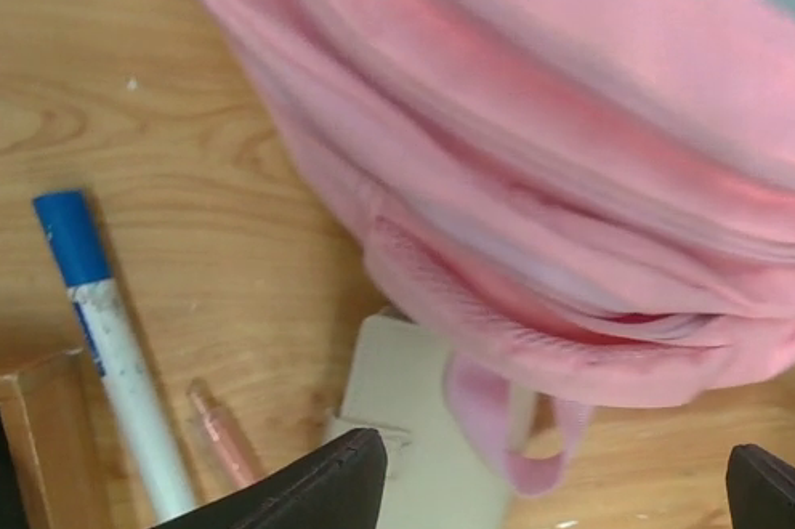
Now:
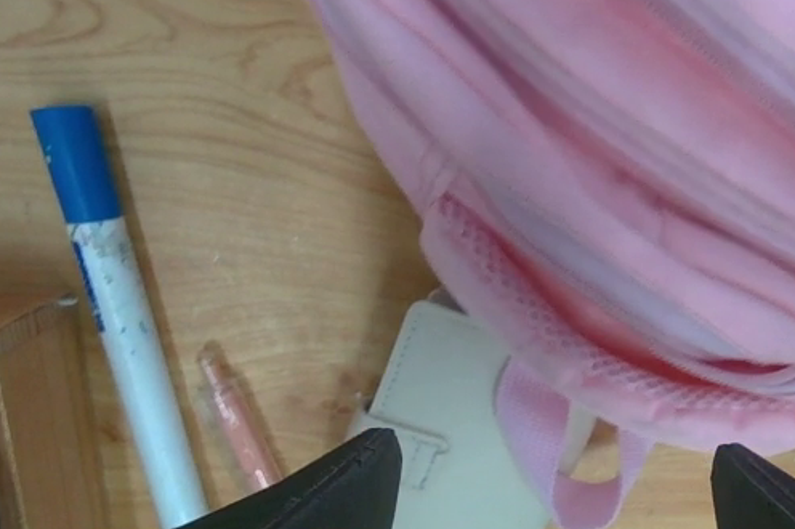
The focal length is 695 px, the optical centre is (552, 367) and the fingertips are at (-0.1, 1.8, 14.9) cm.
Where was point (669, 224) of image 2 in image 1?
[559, 216]
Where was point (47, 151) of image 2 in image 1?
[48, 229]
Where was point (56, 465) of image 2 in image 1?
[74, 491]
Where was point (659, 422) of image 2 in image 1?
[576, 376]
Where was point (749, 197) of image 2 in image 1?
[618, 188]
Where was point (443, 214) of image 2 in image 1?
[378, 232]
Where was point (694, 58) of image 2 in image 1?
[555, 86]
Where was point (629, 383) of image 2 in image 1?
[547, 347]
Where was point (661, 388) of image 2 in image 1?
[574, 348]
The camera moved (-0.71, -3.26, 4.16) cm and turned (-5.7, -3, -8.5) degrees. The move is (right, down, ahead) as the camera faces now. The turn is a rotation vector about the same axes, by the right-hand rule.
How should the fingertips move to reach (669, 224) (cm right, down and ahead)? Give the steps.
In image 1: (559, 216)
Lens distortion: small
With the camera's turn undone = (559, 216) rotated by (5.7, 3, 8.5) degrees = (624, 147)
Shift in y = 147 - 224 = -77 px
Pixels from centre = 147 - 367 = -220 px
Depth = (focal length · move down - pixels from centre · move ahead) / shift = (695 · (-3.26) - (-220) · 4.16) / (-77) = (-2265.7 - (-915.2)) / (-77) = -1350.5 / (-77) = 17.5 cm
Right of the camera = (x - centre x) · depth / focal length = (669 - 552) · 17.5 / 695 = 2.9 cm
Down from the camera = (y - centre y) · depth / focal length = (224 - 367) · 17.5 / 695 = -3.6 cm
From the fingertips = (right, down, depth) - fingertips = (2.9, -3.6, 17.5) - (-0.1, 1.8, 14.9) = (3.0, -5.4, 2.6) cm
If I closed now, would that point be between the fingertips? no
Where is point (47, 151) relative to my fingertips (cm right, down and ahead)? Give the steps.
In image 1: (48, 229)
Lens distortion: small
With the camera's turn undone = (48, 229) rotated by (5.7, 3, 8.5) degrees = (118, 91)
Shift in x = 118 - 47 = 71 px
Pixels from centre = 118 - 552 = -434 px
Depth = (focal length · move right - pixels from centre · move ahead) / shift = (695 · (-0.71) - (-434) · 4.16) / 71 = (-493.45 - (-1805.44)) / 71 = 1311.99 / 71 = 18.5 cm
Right of the camera ≈ -13.7 cm
Down from the camera ≈ -5.9 cm
From the fingertips = (right, down, depth) - fingertips = (-13.7, -5.9, 18.5) - (-0.1, 1.8, 14.9) = (-13.6, -7.7, 3.6) cm
If I closed now, would that point be between the fingertips? no
